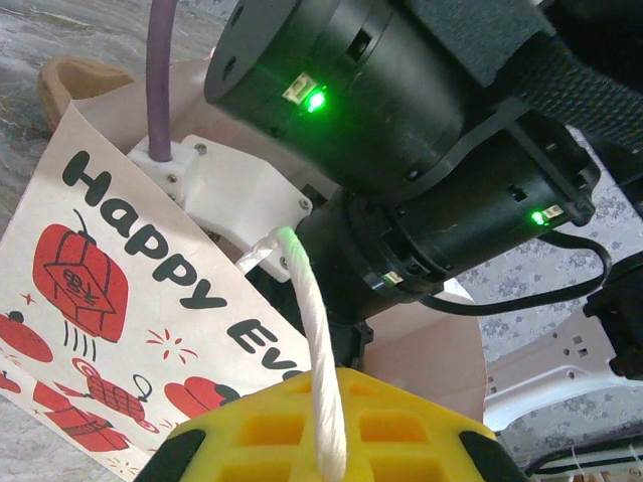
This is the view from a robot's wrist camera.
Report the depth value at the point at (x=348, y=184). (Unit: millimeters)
The depth is 118 mm.

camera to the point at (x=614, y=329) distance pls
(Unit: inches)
11.8 in, roughly.

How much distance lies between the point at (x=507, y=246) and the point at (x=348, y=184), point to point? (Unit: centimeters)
They're about 6.2 cm apart.

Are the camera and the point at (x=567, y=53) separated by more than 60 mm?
yes

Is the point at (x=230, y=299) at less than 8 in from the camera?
yes

